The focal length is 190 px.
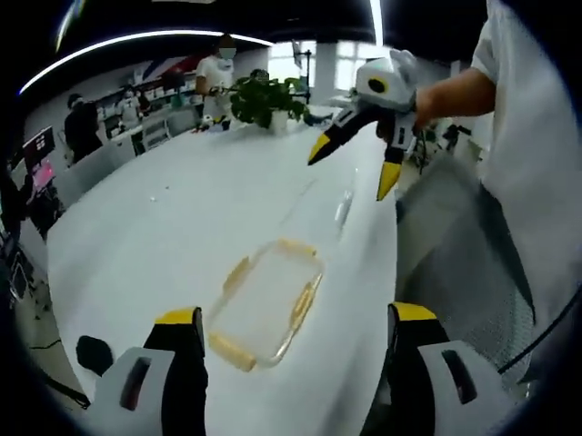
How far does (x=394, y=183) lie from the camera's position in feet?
0.694

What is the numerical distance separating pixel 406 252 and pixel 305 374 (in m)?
0.292

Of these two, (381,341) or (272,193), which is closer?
(381,341)

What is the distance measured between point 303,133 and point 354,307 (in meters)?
0.807

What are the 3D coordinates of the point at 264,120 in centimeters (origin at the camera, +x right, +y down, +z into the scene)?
(-14.1, -44.3, 77.6)

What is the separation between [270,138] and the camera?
2.585 ft

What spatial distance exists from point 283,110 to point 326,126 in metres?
0.257

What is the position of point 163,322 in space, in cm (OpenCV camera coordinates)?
(-7.3, 5.7, 7.6)

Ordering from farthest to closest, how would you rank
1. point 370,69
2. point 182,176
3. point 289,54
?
point 289,54 → point 182,176 → point 370,69

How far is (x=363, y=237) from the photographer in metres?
0.339

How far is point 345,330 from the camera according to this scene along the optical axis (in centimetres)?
21.1

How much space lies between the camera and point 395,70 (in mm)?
152

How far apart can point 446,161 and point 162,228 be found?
62.9 cm

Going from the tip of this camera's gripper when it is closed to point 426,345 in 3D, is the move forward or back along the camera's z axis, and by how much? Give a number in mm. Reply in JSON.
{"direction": "back", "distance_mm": 66}

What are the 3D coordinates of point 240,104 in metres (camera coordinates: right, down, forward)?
(-0.239, -0.499, 0.703)

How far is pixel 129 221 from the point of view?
1.178 ft

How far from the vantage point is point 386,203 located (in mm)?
424

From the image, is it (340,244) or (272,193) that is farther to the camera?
(272,193)

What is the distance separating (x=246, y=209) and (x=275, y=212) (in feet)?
0.208

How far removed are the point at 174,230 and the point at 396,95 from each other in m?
0.446

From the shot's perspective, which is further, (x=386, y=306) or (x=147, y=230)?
(x=147, y=230)

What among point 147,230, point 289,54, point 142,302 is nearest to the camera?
point 142,302

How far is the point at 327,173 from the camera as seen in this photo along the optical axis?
52.6cm

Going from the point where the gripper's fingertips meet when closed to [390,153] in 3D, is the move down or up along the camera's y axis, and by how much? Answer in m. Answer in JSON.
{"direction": "up", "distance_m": 0.132}

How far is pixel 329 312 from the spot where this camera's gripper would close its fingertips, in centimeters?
13.9

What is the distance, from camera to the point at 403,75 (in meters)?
0.159

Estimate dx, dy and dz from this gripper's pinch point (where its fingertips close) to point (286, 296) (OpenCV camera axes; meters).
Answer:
(-0.010, 0.056, 0.126)
